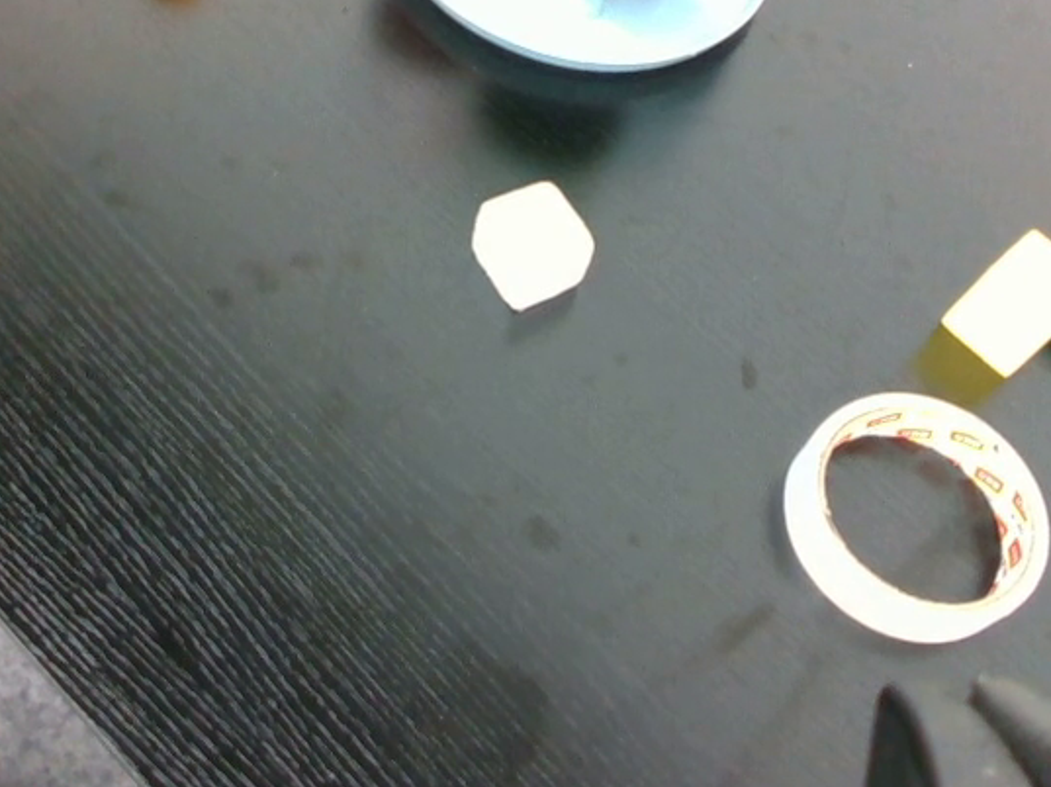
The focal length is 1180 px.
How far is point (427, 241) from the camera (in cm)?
46.8
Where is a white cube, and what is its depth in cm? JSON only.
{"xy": [531, 245], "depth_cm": 45.4}
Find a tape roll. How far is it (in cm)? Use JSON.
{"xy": [916, 517], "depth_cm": 44.9}
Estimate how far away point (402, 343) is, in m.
0.445
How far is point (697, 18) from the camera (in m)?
0.551
